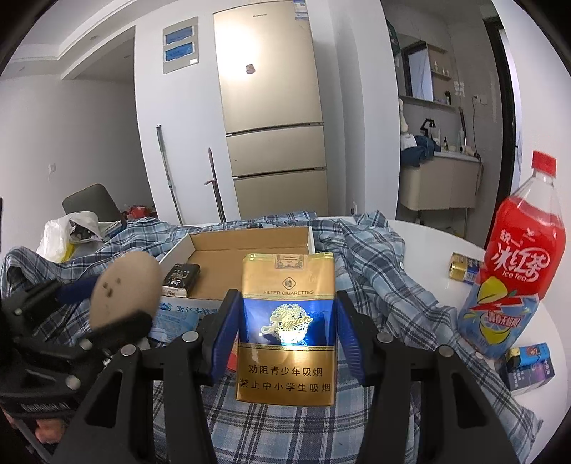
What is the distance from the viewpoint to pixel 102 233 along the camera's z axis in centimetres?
46.8

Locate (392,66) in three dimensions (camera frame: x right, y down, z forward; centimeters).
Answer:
(64.1, -102.4, 89.1)

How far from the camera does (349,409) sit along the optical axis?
0.466 ft

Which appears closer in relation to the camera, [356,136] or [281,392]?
[281,392]

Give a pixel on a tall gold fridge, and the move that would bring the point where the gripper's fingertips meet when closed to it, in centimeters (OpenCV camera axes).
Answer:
[271,107], offset (-6.8, -71.1, 86.1)

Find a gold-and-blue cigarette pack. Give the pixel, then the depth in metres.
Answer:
(287, 328), 0.105 metres

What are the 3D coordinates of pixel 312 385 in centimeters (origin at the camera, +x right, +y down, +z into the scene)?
(1.4, 7.4, 9.2)

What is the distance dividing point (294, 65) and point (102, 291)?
1.216 meters

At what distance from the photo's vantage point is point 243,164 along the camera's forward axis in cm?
113.9

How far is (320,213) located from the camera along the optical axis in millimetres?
1264

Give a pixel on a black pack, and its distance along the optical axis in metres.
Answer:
(181,279), 0.301 metres

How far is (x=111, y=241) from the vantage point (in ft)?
1.382

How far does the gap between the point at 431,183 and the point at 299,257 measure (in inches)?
59.41

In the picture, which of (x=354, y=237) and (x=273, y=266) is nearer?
(x=273, y=266)

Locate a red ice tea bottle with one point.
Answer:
(514, 271)

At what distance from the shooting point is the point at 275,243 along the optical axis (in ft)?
1.305

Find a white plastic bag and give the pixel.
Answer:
[62, 236]

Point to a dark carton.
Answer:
[530, 368]

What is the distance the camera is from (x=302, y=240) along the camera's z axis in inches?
15.42

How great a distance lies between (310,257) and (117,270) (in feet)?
0.462

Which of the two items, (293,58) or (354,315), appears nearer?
(354,315)

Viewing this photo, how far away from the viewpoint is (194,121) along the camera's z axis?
4.706ft

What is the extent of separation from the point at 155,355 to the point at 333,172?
176.4 cm
